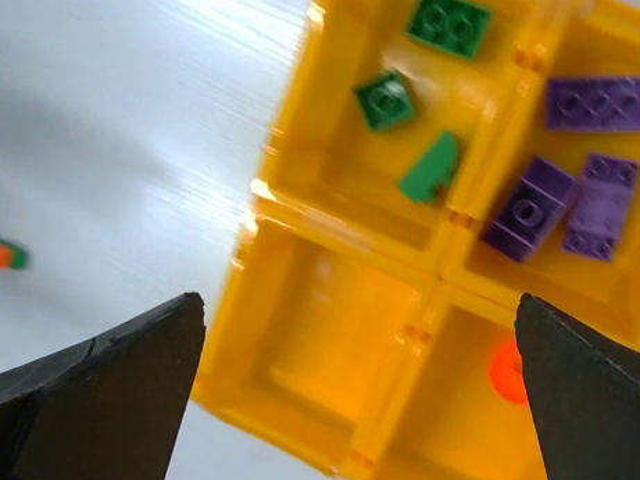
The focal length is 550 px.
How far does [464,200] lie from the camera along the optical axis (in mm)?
286

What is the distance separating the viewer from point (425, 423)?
0.390 meters

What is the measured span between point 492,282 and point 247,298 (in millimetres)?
156

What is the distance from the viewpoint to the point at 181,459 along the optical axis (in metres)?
0.468

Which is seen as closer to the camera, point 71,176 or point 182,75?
point 182,75

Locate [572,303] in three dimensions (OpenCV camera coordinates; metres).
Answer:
(0.149, 0.037, 0.308)

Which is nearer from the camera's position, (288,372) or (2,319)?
(288,372)

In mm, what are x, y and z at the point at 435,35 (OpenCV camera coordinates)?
(72, -127, 332)

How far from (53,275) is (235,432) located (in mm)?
201

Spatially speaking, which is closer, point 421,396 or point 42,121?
point 421,396

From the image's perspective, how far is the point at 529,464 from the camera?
0.370 meters

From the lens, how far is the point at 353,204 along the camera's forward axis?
0.362 m

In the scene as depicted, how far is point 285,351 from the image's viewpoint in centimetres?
41.7

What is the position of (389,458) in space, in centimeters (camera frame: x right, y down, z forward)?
(5.0, 15.8, 38.8)

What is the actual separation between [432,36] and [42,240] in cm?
35.6

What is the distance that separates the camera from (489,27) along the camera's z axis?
1.084 feet

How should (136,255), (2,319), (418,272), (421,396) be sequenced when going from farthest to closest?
(2,319) > (136,255) > (421,396) > (418,272)

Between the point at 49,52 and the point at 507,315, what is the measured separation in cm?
39.8

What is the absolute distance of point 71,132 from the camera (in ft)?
1.483

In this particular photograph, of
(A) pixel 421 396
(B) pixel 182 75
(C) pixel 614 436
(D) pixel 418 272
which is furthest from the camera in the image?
(B) pixel 182 75

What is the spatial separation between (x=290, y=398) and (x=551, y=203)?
0.239 metres

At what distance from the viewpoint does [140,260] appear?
1.476 feet

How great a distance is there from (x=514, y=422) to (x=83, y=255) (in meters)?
0.361
